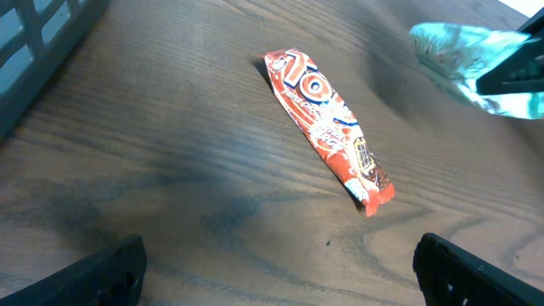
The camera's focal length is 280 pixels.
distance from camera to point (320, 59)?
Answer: 0.295 m
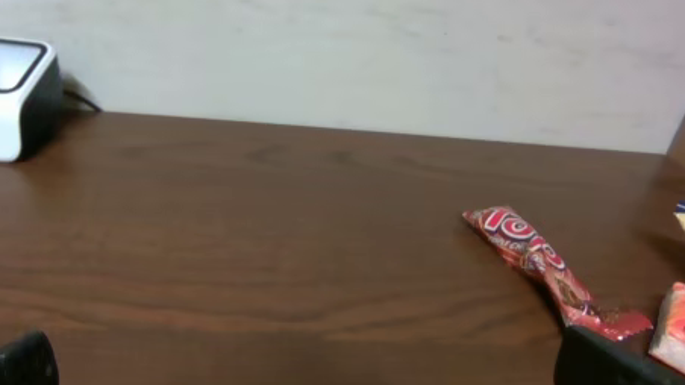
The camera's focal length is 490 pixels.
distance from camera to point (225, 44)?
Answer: 0.550 m
